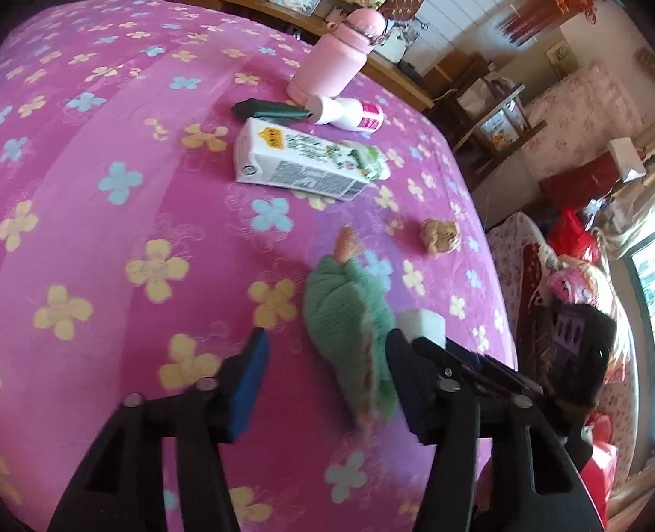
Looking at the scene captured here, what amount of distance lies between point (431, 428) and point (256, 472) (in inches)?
4.68

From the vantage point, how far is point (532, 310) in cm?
71.0

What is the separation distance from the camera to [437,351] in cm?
17.3

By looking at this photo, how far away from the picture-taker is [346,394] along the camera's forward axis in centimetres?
15.9

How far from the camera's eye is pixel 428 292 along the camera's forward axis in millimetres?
282

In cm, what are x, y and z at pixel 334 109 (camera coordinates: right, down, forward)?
(0.9, -19.5, 28.7)

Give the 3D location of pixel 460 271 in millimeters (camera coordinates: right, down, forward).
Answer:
(197, 8, 354)

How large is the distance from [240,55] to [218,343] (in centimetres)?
42.1

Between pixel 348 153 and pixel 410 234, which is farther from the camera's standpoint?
pixel 410 234

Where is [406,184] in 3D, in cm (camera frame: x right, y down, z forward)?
(11.8, -12.3, 37.0)

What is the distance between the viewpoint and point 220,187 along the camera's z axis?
0.19 meters

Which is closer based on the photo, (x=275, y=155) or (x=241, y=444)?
(x=241, y=444)

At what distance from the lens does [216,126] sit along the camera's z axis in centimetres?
21.5

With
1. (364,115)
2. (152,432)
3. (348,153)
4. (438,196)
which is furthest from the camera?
(438,196)

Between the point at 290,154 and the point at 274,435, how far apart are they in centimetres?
20.1

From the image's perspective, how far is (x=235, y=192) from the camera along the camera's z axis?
0.647 ft

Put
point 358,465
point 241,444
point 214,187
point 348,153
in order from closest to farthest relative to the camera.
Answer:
point 241,444
point 358,465
point 214,187
point 348,153

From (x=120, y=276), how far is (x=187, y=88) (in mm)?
227

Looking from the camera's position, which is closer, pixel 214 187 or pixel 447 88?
pixel 214 187

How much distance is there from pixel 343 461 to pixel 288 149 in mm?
241

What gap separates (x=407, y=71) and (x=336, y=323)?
5.418 ft

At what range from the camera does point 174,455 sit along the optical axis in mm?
99

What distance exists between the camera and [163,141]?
6.92 inches
